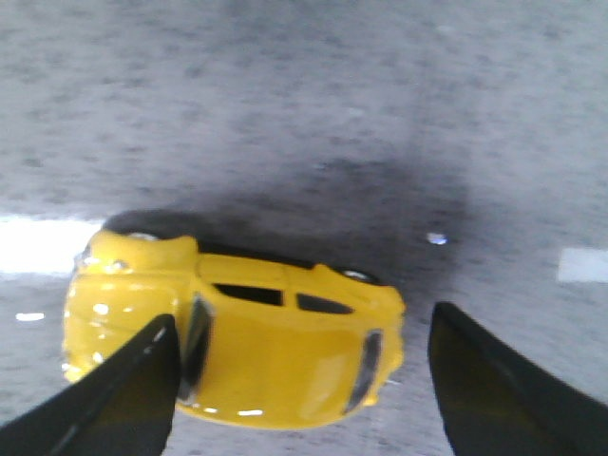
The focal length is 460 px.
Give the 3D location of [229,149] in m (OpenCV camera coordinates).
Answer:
(-0.024, -0.021, 0.146)

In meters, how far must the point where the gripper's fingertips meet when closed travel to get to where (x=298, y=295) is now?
0.013

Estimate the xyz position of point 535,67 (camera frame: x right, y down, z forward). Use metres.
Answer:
(0.077, -0.051, 0.160)

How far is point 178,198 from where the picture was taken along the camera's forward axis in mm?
145

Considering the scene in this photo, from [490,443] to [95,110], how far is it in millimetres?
130

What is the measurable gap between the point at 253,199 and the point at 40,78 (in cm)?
6.9

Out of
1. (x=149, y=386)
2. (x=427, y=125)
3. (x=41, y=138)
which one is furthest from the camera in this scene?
(x=427, y=125)

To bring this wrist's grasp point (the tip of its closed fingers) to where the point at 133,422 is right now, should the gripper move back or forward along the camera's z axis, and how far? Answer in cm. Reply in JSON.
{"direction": "back", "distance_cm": 3.1}

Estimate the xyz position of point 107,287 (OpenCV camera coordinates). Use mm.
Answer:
(-50, 17, 116)

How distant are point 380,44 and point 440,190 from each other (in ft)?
0.172

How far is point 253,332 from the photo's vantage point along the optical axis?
0.364 ft

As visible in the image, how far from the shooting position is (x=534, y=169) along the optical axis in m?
0.166

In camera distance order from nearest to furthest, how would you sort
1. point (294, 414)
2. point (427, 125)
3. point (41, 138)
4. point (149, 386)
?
point (149, 386) < point (294, 414) < point (41, 138) < point (427, 125)

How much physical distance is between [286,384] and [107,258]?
55mm

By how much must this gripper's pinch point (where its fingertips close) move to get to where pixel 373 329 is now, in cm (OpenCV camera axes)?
(1.7, -0.2, 0.7)

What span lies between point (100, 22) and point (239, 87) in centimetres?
4.2

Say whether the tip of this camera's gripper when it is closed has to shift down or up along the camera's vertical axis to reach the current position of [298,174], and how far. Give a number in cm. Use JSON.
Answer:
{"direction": "up", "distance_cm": 4.6}

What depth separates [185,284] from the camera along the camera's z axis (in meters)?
0.115

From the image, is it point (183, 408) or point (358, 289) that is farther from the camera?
point (358, 289)

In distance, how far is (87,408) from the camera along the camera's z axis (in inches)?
2.94

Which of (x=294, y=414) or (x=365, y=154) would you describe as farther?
(x=365, y=154)

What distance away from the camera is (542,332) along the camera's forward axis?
17.8 centimetres

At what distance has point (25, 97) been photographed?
13.3 centimetres

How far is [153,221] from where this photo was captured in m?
0.145

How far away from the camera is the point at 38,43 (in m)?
0.131

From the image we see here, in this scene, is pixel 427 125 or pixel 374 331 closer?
pixel 374 331

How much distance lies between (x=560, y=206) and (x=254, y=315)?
0.123 meters
